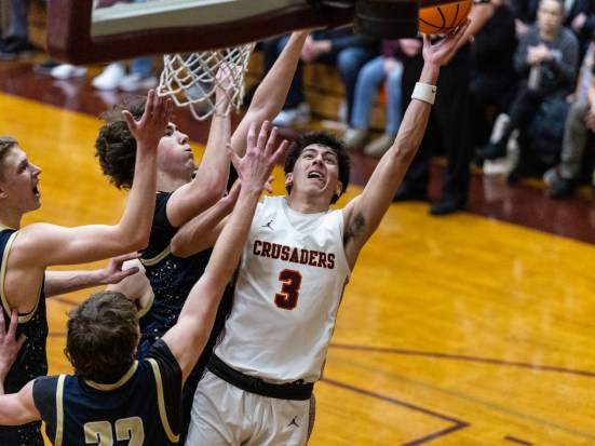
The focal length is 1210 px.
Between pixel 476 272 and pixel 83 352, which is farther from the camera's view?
pixel 476 272

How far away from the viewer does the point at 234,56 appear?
5.75 metres

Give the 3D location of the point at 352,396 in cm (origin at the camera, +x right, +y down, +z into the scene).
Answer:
(35, 111, 769)

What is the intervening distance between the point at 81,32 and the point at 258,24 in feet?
2.01

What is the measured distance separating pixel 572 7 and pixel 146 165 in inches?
380

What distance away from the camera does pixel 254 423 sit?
4857 millimetres

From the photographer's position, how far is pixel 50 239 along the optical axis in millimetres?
4540

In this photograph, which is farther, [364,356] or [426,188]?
[426,188]

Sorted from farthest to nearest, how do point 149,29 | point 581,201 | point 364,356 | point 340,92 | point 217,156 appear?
point 340,92 → point 581,201 → point 364,356 → point 217,156 → point 149,29

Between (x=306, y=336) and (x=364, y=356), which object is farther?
(x=364, y=356)

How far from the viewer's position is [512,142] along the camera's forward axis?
12.7 m

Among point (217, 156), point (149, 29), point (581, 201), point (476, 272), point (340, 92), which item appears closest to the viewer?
point (149, 29)

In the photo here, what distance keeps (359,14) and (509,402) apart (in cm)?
439

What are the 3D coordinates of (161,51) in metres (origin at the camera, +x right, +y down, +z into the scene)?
(-0.42, -0.53, 3.71)

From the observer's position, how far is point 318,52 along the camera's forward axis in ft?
46.0

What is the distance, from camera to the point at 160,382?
13.7 ft

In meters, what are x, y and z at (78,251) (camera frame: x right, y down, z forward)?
(-0.82, 0.11, 4.53)

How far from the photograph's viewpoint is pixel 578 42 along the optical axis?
41.1 feet

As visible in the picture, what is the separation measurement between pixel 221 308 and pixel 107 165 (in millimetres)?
764

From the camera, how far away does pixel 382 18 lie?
13.0 ft

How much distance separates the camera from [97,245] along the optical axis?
14.8 feet

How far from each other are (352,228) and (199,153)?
25.5ft

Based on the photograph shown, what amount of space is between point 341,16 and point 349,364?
450 centimetres
